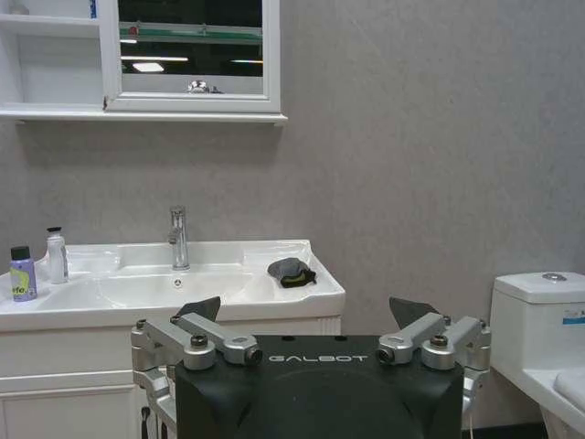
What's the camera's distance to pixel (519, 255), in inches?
about 49.2 in

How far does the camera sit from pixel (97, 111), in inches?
about 37.1 in

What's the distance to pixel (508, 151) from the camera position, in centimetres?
about 120.1 cm

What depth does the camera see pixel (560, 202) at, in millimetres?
about 1243 mm

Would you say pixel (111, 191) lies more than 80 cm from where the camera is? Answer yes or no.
yes

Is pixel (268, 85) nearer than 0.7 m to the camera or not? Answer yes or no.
no

